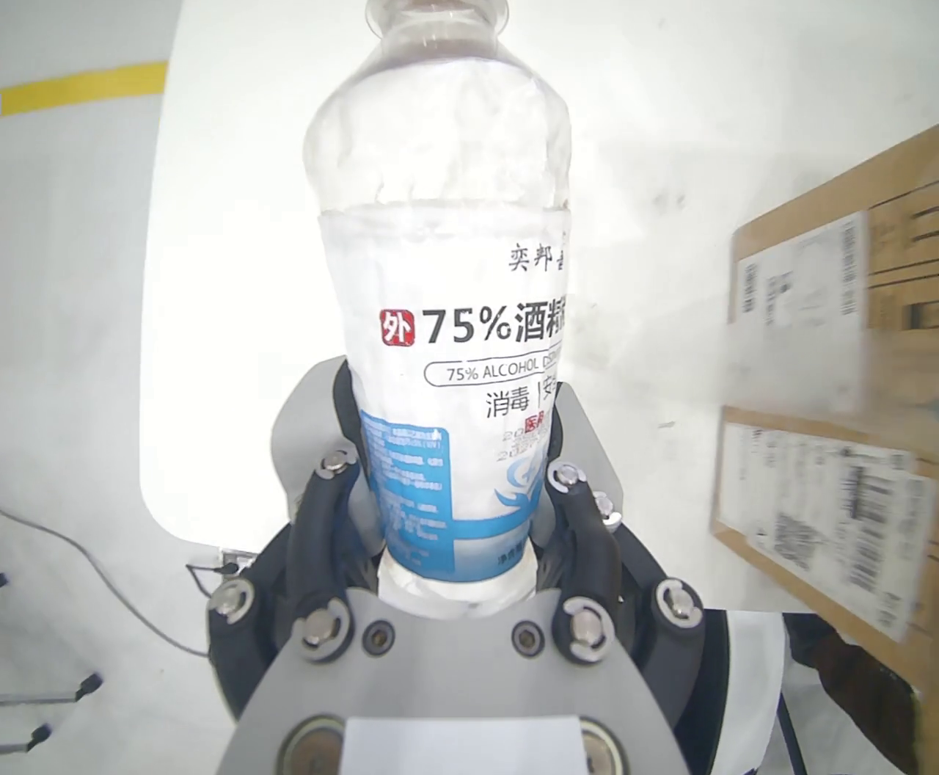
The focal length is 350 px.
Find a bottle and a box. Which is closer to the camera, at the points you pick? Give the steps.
Bottle: pixel (438, 157), depth ≈ 6.3 cm
Box: pixel (826, 488), depth ≈ 17.2 cm
Comparison: 6.3 < 17.2
Closer to the camera: bottle
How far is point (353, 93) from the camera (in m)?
0.06
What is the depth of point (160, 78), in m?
0.83
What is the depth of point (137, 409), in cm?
92.1
